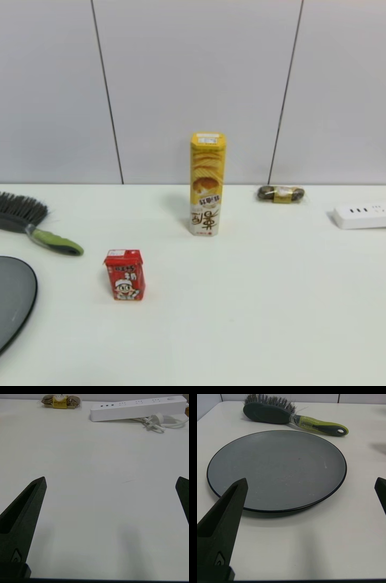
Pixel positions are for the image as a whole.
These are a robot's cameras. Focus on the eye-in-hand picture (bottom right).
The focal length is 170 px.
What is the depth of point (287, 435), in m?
0.36
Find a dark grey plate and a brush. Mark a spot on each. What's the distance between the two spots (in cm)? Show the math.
Dark grey plate: at (277, 467), depth: about 29.2 cm
Brush: at (293, 418), depth: about 41.5 cm
Difference in the image plane: about 14.1 cm
Depth difference = 41.5 - 29.2 = 12.3 cm
Distance = sqrt(difference in the image plane^2 + depth difference^2) = sqrt(14.1^2 + 12.3^2) = 18.7 cm
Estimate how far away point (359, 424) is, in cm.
45.6
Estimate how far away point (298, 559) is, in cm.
18.1
